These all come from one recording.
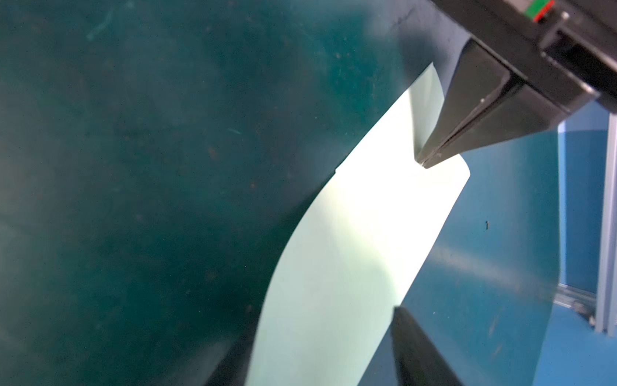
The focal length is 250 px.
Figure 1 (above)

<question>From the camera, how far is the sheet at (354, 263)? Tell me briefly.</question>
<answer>The depth at the sheet at (354, 263) is 14.0 centimetres.</answer>
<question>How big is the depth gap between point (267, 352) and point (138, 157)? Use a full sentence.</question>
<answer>The distance from the camera to point (267, 352) exceeds that to point (138, 157) by 3.3 centimetres.</answer>
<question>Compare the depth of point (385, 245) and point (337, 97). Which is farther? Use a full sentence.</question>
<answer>Of point (385, 245) and point (337, 97), the more remote from the camera is point (385, 245).</answer>
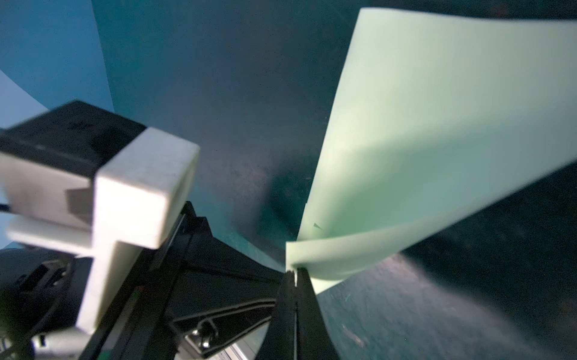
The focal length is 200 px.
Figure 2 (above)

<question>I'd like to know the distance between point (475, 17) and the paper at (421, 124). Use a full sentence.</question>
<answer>Going straight from point (475, 17) to the paper at (421, 124) covers 3.5 centimetres.</answer>
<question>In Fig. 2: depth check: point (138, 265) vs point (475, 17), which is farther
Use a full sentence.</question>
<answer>Seen from the camera, of point (138, 265) and point (475, 17) the further one is point (138, 265).</answer>
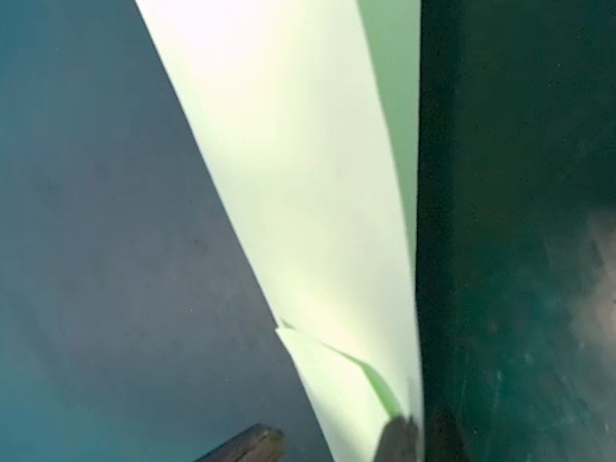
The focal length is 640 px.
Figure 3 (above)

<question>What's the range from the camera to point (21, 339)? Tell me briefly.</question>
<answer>Point (21, 339) sits 41.8 centimetres from the camera.</answer>
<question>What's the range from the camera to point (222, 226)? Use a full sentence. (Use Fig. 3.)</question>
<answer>From where the picture was taken, point (222, 226) is about 21.2 centimetres away.</answer>
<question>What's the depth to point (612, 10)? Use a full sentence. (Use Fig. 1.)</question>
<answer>Seen from the camera, point (612, 10) lies at a depth of 7.5 centimetres.</answer>
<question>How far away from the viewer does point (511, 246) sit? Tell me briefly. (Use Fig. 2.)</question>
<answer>The distance between the lens and point (511, 246) is 7.2 centimetres.</answer>
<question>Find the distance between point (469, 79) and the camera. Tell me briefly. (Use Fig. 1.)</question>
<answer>Point (469, 79) is at a depth of 11.2 centimetres.</answer>
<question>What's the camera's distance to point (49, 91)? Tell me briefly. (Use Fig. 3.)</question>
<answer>Point (49, 91) has a depth from the camera of 27.4 centimetres.</answer>
